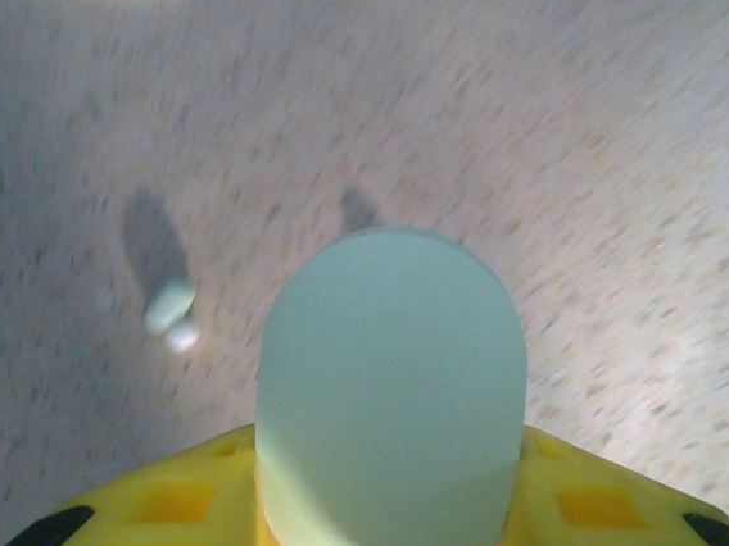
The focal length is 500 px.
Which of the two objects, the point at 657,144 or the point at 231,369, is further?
the point at 657,144

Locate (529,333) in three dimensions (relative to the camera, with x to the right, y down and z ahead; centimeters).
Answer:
(6.3, 2.3, 19.0)

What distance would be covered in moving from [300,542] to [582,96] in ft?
0.690

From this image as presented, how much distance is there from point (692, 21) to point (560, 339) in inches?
6.46

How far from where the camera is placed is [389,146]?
207 mm

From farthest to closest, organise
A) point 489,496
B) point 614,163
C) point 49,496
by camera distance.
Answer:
point 614,163 > point 49,496 > point 489,496

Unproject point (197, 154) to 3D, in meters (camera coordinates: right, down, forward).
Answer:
(-0.068, -0.048, 0.205)

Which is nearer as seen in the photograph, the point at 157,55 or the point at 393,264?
the point at 393,264

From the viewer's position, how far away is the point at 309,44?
218 millimetres

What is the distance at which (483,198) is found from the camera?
7.97 inches

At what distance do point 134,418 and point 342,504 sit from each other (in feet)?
0.449

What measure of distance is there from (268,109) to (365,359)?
0.165 m

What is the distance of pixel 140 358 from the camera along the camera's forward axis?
0.186m

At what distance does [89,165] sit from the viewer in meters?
0.203

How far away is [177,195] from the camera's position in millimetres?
201

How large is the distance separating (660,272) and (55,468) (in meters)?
0.239

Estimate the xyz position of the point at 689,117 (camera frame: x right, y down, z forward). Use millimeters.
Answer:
(142, -68, 212)

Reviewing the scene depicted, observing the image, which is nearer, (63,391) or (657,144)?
(63,391)

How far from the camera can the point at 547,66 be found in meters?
0.217

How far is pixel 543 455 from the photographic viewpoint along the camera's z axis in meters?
0.074

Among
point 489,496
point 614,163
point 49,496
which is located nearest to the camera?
point 489,496

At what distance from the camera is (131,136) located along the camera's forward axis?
8.12 inches

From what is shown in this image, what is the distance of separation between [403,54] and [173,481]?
0.650 ft
